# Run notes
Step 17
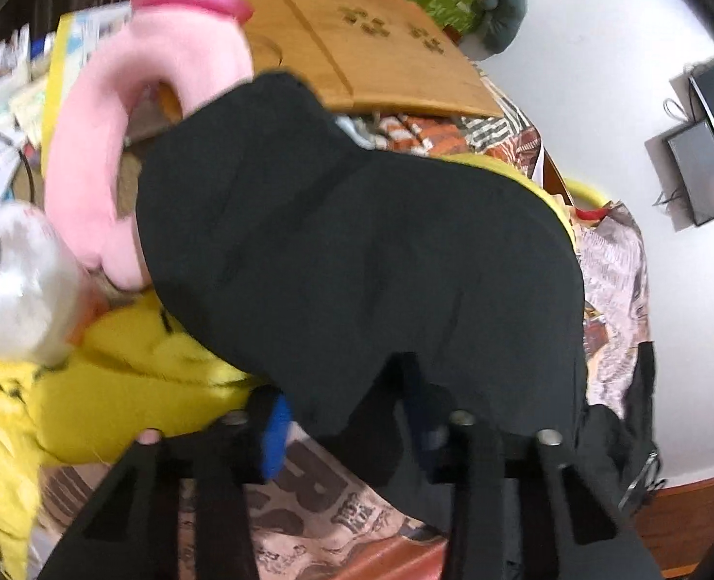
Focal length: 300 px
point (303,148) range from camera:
0.129 m
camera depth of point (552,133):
0.985 m
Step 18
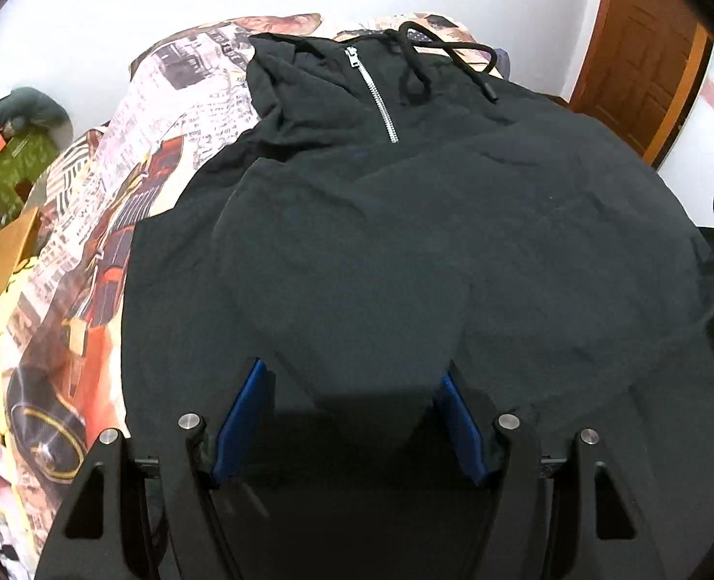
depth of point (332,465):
0.116 m
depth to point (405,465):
0.110 m
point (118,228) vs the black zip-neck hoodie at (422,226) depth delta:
0.098 m
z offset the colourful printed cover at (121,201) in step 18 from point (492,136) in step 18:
0.090 m
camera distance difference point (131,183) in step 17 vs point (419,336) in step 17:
0.067 m
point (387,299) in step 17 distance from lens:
0.116 m
